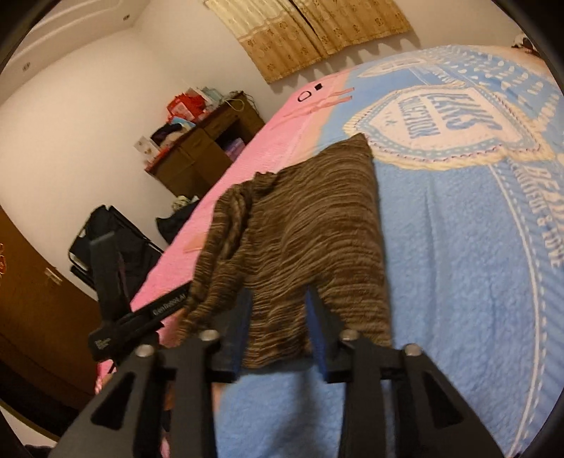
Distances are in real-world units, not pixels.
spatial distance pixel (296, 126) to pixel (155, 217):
1.64 m
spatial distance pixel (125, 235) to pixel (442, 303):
1.73 m
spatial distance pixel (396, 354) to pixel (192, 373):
0.07 m
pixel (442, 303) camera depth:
0.11 m
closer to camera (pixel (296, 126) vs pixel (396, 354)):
pixel (396, 354)
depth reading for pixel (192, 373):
0.06 m
